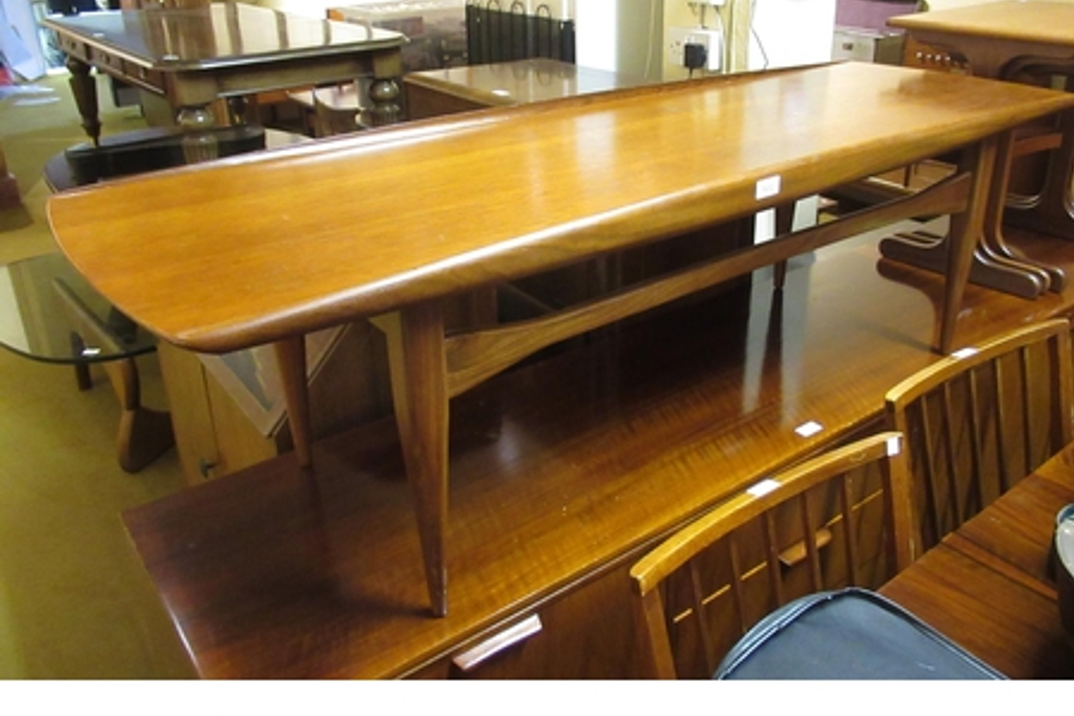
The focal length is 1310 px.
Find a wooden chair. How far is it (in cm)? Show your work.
Pixel: (772, 552)
Opposite edges: (643, 633), (903, 476)
Apparent span = √((903 - 643)² + (633 - 476)²) = 304 px
Physical span ≈ 42.8 cm
Depth = focal length × physical span / apparent span = 1310 × 42.8 / 304 = 184.4 cm
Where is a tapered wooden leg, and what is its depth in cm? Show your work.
Pixel: (423, 428)
Opposite edges: (411, 306), (440, 614)
Apparent span = √((440 - 411)² + (614 - 306)²) = 309 px
Physical span ≈ 37.5 cm
Depth = focal length × physical span / apparent span = 1310 × 37.5 / 309 = 159.0 cm
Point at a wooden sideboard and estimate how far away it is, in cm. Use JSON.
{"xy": [590, 473], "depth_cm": 200.7}
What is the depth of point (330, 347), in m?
2.037
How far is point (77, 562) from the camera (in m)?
2.854
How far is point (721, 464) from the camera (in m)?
2.033
